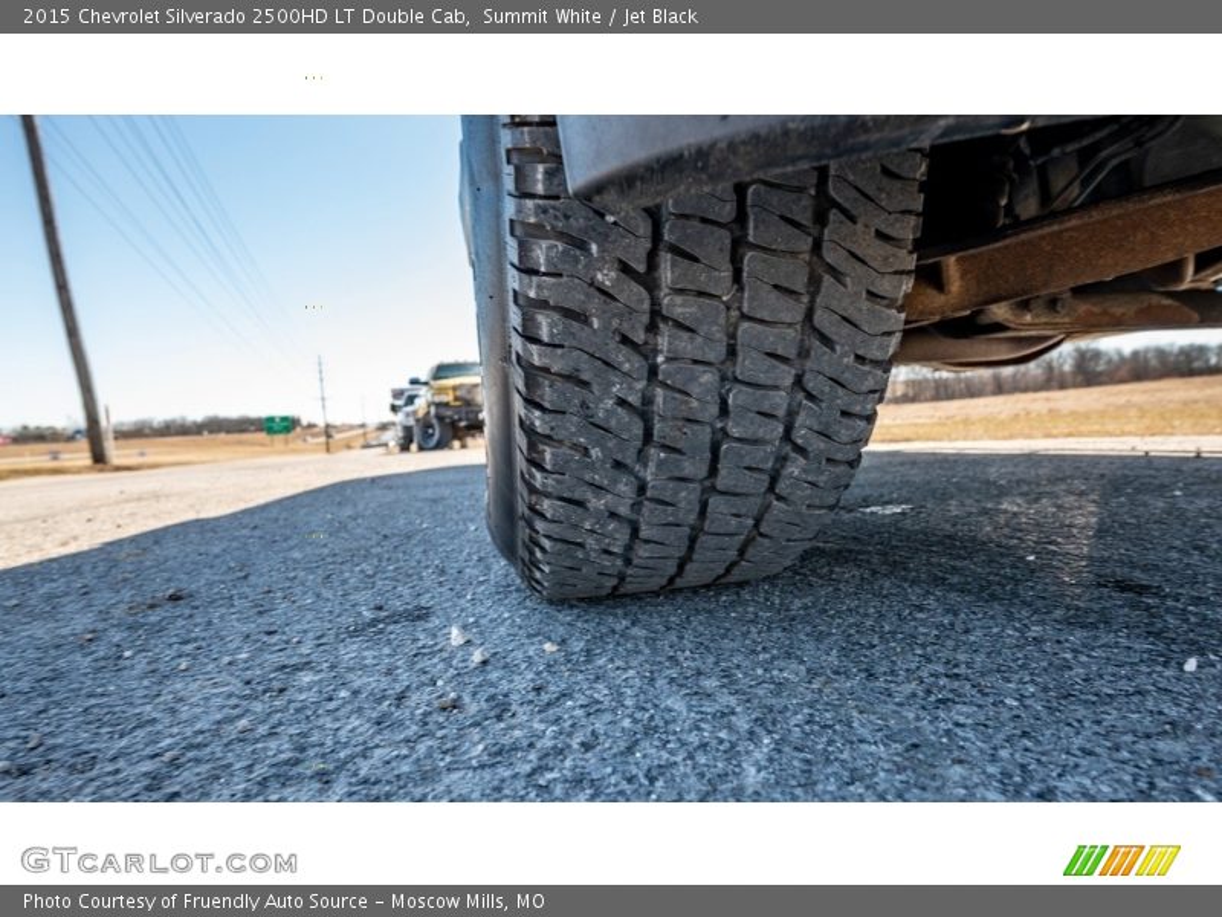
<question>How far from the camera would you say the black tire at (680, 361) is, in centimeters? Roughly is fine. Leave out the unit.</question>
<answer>44</answer>
